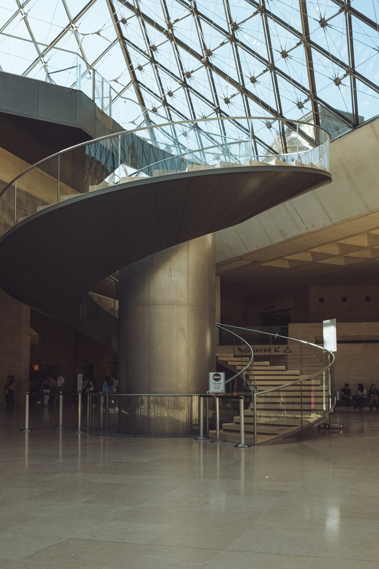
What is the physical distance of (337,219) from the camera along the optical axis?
19.9m

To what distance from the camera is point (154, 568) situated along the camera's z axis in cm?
385

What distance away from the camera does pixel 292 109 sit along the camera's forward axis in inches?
1035

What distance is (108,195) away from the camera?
34.3 feet

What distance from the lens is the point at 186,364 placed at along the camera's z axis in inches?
513

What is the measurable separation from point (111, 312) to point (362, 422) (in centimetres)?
855

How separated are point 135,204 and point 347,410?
16.8m

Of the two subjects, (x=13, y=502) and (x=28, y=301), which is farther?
(x=28, y=301)

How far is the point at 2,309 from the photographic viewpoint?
1056 inches

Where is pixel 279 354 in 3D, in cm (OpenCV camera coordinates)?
(347, 273, 2162)

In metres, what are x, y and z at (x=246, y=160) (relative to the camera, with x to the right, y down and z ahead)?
(1.13, -2.47, 11.11)

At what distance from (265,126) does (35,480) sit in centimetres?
866

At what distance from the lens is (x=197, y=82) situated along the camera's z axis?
107 ft

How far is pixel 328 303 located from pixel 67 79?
24.0 metres

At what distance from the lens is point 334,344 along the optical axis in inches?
727

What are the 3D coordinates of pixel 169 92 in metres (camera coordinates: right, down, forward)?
(-1.22, -12.00, 34.94)

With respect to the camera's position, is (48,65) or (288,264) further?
(288,264)

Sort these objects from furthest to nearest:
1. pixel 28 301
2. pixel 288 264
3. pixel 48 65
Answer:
pixel 288 264, pixel 48 65, pixel 28 301

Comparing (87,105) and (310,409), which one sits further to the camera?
(87,105)

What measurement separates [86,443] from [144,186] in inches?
212

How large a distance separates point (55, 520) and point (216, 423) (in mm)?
6760

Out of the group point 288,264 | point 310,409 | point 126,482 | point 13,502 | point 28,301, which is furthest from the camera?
point 288,264

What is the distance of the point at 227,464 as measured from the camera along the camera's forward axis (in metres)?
8.76
